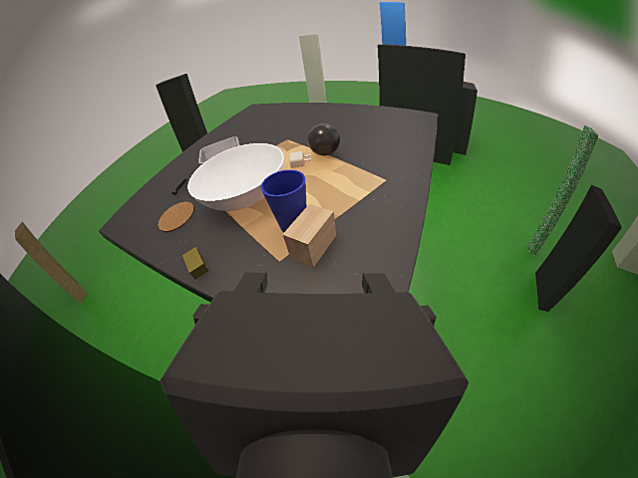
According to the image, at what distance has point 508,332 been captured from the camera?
1.007 meters

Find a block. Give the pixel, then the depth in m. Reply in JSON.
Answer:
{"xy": [310, 235], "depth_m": 0.342}

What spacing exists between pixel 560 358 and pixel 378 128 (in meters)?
1.448

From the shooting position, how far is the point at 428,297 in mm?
1230

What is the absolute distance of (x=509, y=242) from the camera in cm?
137.1

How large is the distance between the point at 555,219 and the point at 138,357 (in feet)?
8.331

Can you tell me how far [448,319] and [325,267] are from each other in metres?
1.051

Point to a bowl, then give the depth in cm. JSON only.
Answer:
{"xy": [235, 176], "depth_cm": 54.6}

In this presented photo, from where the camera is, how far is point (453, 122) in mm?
1708

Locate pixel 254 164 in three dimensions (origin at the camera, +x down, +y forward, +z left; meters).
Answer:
(-0.165, 0.546, 0.143)

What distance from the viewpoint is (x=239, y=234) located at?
17.20 inches

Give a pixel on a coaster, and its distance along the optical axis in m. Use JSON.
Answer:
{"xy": [175, 216], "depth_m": 0.496}

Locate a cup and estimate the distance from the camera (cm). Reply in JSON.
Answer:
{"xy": [287, 202], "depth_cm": 36.0}

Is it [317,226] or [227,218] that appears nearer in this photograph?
[317,226]

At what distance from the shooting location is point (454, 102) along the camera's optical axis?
1.582 m

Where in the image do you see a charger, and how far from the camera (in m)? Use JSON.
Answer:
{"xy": [297, 159], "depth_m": 0.542}

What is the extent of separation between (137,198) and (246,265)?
18.63 inches

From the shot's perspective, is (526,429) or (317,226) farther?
(526,429)

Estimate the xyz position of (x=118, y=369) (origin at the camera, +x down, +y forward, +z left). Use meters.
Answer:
(0.392, 0.538, 0.601)

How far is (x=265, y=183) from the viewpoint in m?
0.383

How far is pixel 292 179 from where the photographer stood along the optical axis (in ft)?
1.313

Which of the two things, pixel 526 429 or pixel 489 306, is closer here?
pixel 526 429

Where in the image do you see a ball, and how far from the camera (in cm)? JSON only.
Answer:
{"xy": [323, 139], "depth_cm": 52.5}
